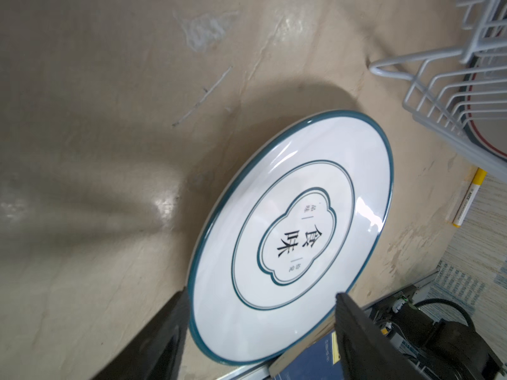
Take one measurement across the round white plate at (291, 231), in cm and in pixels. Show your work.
Actual span ≈ 18.1 cm
Edge pixels: (213, 359), (363, 115)
Span in the image = sqrt((363 - 213)^2 + (359 - 115)^2) = 286 px
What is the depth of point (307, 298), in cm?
21.0
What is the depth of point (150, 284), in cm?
12.4
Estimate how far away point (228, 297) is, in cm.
14.9
